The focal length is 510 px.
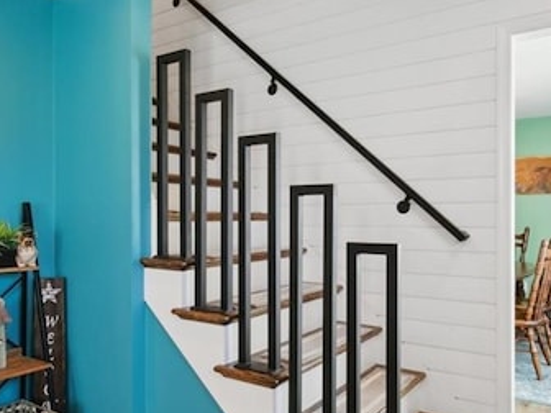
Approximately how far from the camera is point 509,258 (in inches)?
93.8

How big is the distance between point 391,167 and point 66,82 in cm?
167

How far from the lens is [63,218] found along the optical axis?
8.02 ft

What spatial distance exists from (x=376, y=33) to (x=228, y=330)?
169 cm

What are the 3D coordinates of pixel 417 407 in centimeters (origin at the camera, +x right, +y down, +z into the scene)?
(68, 98, 251)

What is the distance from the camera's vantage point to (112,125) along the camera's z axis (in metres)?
2.29

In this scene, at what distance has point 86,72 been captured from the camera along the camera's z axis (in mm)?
2401

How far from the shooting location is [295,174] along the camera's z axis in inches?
115

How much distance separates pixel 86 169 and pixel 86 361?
0.91 meters

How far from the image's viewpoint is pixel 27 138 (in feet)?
7.80

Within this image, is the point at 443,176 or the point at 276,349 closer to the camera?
the point at 276,349

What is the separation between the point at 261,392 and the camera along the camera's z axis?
6.18 ft

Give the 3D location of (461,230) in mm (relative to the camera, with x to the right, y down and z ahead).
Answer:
(857, 116, 2454)

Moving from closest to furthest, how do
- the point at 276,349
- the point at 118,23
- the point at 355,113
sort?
the point at 276,349
the point at 118,23
the point at 355,113

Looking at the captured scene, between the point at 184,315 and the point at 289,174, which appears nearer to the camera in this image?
the point at 184,315

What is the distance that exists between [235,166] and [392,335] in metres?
1.76

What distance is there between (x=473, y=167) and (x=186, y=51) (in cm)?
142

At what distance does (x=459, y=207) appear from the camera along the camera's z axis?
2479mm

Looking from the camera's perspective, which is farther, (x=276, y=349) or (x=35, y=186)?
(x=35, y=186)

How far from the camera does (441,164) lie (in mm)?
2525

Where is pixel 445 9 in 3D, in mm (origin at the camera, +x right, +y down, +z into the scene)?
(796, -934, 2552)

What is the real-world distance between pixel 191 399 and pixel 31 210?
3.84 ft

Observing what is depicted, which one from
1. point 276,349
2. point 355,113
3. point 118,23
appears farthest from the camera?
point 355,113
